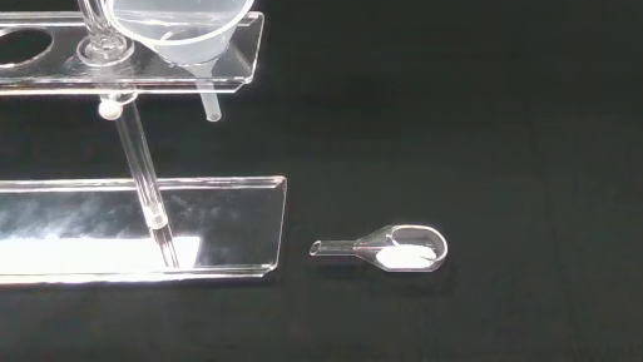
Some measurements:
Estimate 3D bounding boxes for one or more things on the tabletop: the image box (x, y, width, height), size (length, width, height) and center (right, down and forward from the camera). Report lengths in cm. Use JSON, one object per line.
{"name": "clear plastic scoop", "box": [310, 224, 137, 48], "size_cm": [10.5, 3.0, 1.8], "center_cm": [4.6, 5.2, 60.9]}

